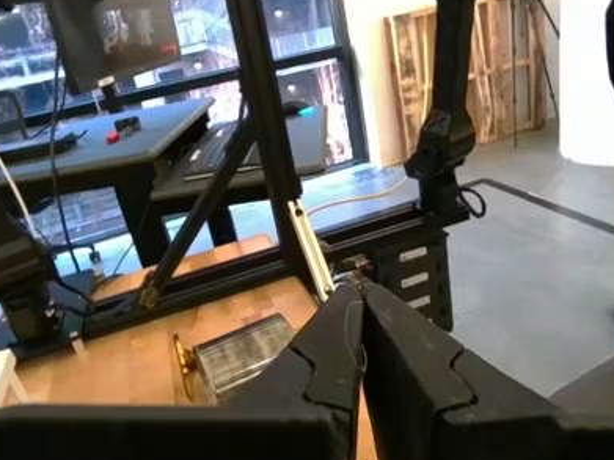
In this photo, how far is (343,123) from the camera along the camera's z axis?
3607 mm

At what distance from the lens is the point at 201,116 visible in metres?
1.371

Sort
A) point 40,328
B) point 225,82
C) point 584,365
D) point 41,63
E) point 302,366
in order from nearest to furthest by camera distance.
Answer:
point 302,366, point 40,328, point 584,365, point 41,63, point 225,82

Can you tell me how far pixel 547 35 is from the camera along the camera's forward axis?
3554 millimetres

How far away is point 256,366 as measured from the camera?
475mm

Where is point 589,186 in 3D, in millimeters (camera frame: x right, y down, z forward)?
(1625, -253, 2893)

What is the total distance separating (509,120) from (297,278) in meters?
3.503

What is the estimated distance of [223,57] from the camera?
3210 millimetres

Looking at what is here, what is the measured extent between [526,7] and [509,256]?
2130mm

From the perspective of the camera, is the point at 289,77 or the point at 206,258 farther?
the point at 289,77

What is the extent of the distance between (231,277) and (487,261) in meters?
1.846

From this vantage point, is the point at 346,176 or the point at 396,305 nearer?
the point at 396,305

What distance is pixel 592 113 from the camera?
121.22 inches

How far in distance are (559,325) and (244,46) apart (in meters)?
1.674

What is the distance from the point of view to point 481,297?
81.91 inches

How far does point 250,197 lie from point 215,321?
0.363 metres

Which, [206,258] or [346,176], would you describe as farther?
[346,176]

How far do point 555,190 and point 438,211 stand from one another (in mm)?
2445

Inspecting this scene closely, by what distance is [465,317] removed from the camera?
1978mm

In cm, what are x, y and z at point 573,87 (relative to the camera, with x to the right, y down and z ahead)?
(166.8, -89.4, 312.7)

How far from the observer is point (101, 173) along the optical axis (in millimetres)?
1020

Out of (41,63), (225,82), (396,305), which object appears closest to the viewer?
(396,305)

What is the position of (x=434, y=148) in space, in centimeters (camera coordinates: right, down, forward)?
(19.0, -12.3, 75.8)
